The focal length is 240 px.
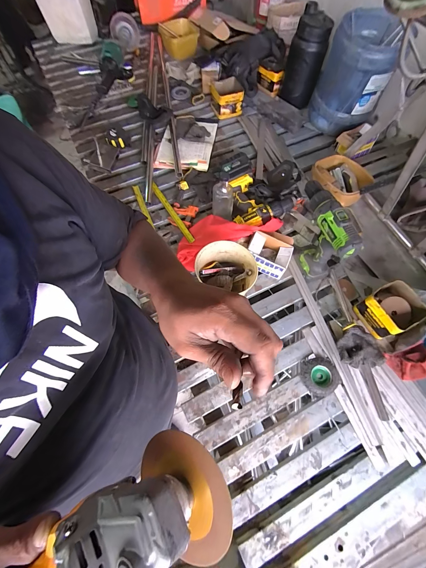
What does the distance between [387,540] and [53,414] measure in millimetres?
1305

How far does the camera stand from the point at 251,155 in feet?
3.236

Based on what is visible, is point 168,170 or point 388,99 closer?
point 168,170

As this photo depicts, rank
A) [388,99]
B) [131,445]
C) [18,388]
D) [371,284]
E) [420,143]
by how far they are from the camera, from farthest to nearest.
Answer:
[388,99] → [371,284] → [420,143] → [131,445] → [18,388]

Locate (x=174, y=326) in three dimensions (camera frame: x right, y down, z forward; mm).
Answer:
(-38, 43, 231)

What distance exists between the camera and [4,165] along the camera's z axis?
0.667ft

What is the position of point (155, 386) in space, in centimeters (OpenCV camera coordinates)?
(-9.5, 17.1, 38.6)

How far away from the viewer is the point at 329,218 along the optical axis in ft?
1.887

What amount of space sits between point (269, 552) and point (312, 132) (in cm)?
136.8

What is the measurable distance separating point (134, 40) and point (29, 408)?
5.486ft

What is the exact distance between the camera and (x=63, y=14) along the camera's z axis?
1157mm

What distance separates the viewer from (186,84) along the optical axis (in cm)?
113.4

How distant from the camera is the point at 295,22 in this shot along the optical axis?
3.526 ft

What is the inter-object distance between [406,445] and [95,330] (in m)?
0.751

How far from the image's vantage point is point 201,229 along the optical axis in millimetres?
749

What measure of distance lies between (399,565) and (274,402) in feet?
3.339

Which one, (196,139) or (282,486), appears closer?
(282,486)

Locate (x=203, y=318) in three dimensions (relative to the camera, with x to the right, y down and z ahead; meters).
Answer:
(-0.008, 0.031, 0.210)

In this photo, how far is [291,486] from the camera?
20.86 inches

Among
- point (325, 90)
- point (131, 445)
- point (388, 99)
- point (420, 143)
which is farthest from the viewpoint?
point (388, 99)

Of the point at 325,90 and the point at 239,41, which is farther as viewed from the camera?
the point at 239,41

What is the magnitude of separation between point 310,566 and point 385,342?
0.543 meters

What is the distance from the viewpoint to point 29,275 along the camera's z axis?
0.643 feet
